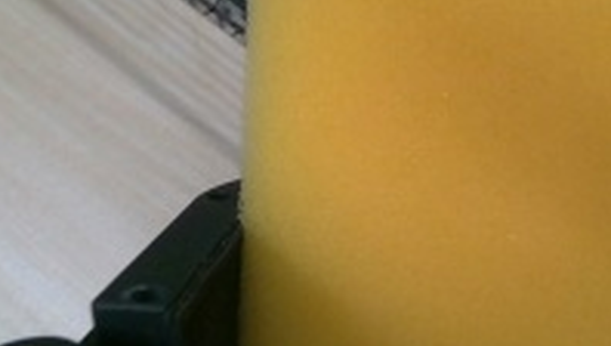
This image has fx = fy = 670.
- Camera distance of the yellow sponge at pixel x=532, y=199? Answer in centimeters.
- Approx. 7.0cm
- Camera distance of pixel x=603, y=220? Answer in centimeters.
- Approx. 6.9cm
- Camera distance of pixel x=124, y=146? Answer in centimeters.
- Approx. 25.3cm
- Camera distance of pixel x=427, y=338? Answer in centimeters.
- Approx. 7.4cm
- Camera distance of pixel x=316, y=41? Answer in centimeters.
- Approx. 7.4cm
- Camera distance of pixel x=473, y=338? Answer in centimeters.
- Approx. 7.3cm
